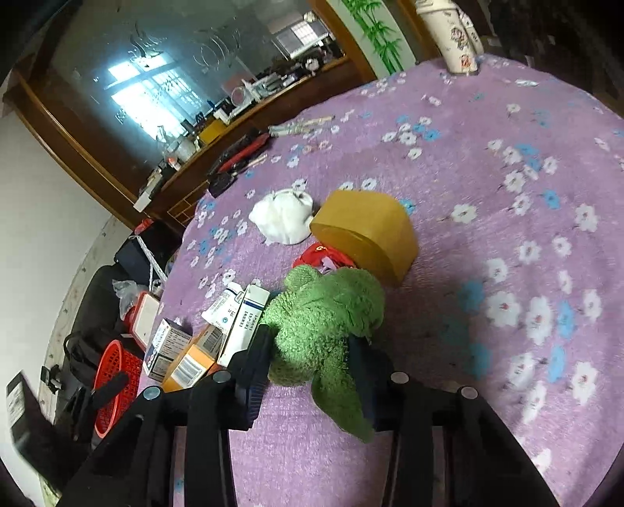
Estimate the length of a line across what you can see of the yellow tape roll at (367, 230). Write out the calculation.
Actual size ≈ 7.4 cm
Opposite edges: (323, 202), (416, 258)
Size in pixels = √((416 − 323)² + (258 − 202)²) = 109 px
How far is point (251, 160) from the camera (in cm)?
52.4
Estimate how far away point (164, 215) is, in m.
1.10
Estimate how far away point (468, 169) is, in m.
0.18
